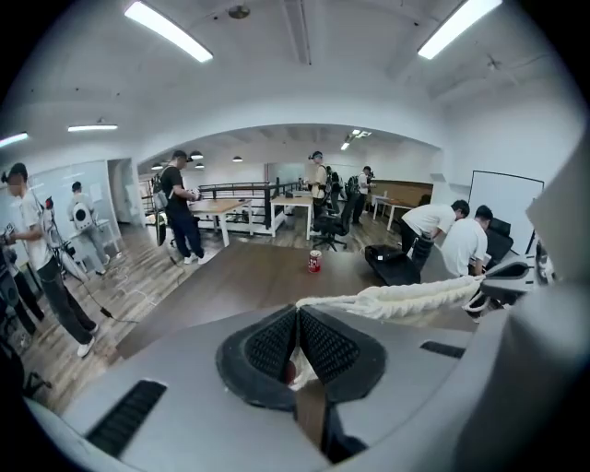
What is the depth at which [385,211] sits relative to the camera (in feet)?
15.022

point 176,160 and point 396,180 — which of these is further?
point 396,180

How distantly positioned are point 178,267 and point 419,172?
211.07 inches

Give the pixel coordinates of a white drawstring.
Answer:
(300,366)

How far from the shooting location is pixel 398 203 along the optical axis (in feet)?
10.958

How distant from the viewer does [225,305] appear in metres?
0.413

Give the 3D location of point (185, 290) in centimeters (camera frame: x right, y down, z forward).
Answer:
(-43.9, 22.1, 44.4)

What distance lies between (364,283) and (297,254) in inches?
14.45

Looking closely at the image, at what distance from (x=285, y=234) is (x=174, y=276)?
6.871 feet

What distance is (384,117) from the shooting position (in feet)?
5.677

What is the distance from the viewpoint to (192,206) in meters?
2.002

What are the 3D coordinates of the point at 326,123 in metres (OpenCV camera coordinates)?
(0.512, -1.900, 1.942)

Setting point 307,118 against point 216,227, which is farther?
point 216,227

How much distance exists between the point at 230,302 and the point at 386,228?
421.2 centimetres

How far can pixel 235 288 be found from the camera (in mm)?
496

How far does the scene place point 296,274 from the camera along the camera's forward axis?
595mm

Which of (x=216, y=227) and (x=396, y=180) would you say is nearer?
(x=216, y=227)

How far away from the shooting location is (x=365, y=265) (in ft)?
2.146
